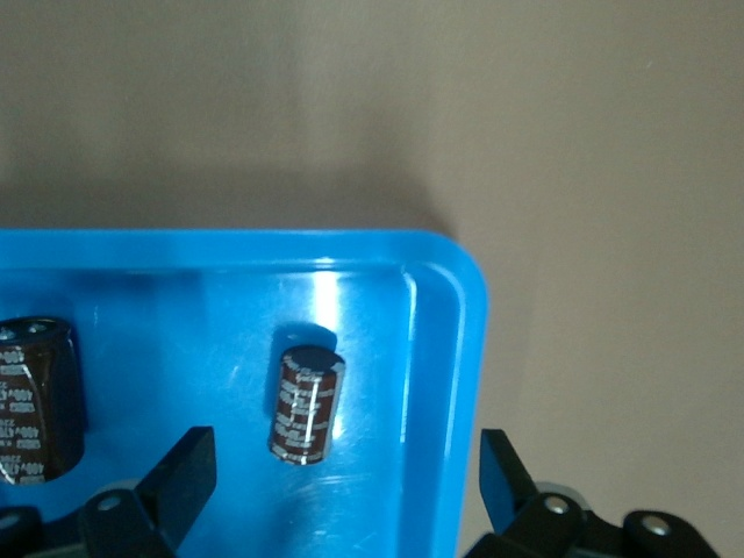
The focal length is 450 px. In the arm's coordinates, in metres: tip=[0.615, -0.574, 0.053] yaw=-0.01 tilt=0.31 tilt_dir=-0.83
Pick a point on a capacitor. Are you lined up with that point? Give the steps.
Capacitor: at (42, 417)
Spot straight below the gripper: (334, 403)
Error right in the picture ≈ -0.112 m
Error up in the picture ≈ 0.012 m (measured parallel to the ground, though from here the point appears below the landing spot)
Picture right, in the arm's axes = (cos(yaw), sin(yaw)) = (cos(-0.01), sin(-0.01)) = (1.000, -0.010)
Picture up, in the arm's axes = (-sin(yaw), cos(yaw)) = (0.010, 1.000)
Move = error right × picture right + error up × picture up = -0.112 × (1.000, -0.010) + 0.012 × (0.010, 1.000) = (-0.112, 0.013) m
New position = tip + move = (0.615, -0.574) + (-0.112, 0.013) = (0.503, -0.561) m
Length of the move = √((-0.112)² + 0.013²) = 0.113 m
Lined up (within 0.02 m)? 0.113 ≥ 0.02, so no
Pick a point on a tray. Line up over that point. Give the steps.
Tray: at (184, 316)
Spot straight below the gripper: (334, 403)
Error right in the picture ≈ -0.061 m
Error up in the picture ≈ 0.036 m
Picture right, in the arm's axes = (cos(yaw), sin(yaw)) = (cos(-0.01), sin(-0.01)) = (1.000, -0.010)
Picture up, in the arm's axes = (-sin(yaw), cos(yaw)) = (0.010, 1.000)
Move = error right × picture right + error up × picture up = -0.061 × (1.000, -0.010) + 0.036 × (0.010, 1.000) = (-0.061, 0.037) m
New position = tip + move = (0.615, -0.574) + (-0.061, 0.037) = (0.554, -0.537) m
Length of the move = √((-0.061)² + 0.037²) = 0.071 m
Lined up before the move (within 0.02 m)? 0.071 ≥ 0.02, so no
